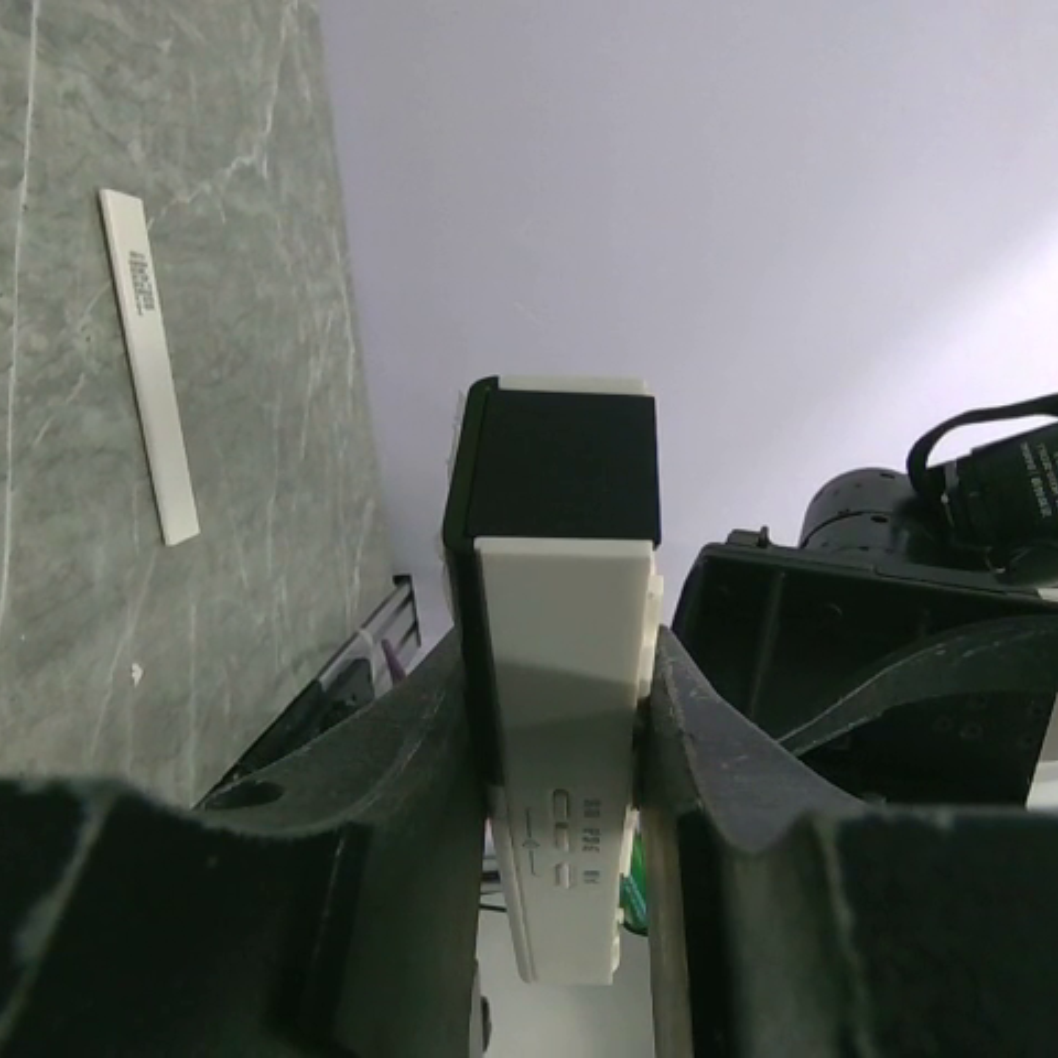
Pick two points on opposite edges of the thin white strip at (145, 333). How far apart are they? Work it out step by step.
Actual span ~ 15.2 cm
Opposite edges: (119, 192), (184, 540)
Span in pixels = sqrt((184 - 119)**2 + (540 - 192)**2) = 354 px
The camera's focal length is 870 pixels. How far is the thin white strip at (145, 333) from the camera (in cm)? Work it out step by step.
Depth = focal length * actual span / span in pixels = 870 * 15.2 / 354 = 37.4 cm
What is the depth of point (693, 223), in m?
0.76
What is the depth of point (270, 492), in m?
0.51
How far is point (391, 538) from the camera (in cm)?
79.9
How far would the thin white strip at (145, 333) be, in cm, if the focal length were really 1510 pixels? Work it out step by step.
Depth = focal length * actual span / span in pixels = 1510 * 15.2 / 354 = 64.8 cm
